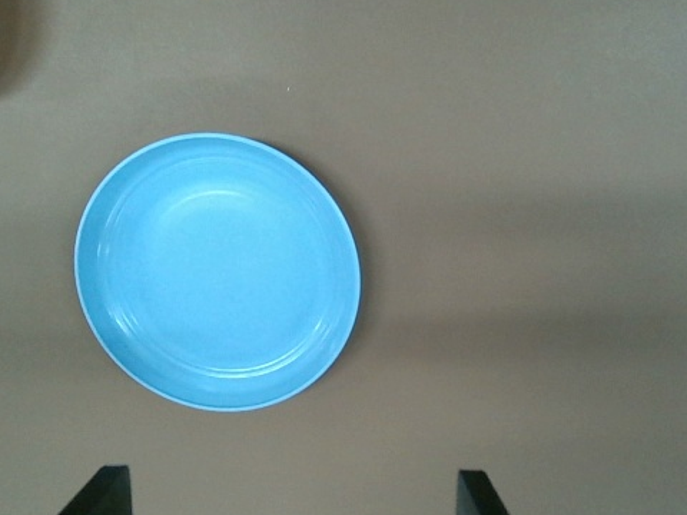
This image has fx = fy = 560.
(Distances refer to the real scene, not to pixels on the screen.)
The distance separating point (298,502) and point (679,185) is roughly 368 millimeters.
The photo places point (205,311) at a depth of 404 millimeters.
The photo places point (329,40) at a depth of 361 millimeters.
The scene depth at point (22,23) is 366 millimeters.
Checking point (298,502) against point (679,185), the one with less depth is point (679,185).
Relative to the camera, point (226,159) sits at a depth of 371 millimeters.
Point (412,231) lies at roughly 387 millimeters from the camera.
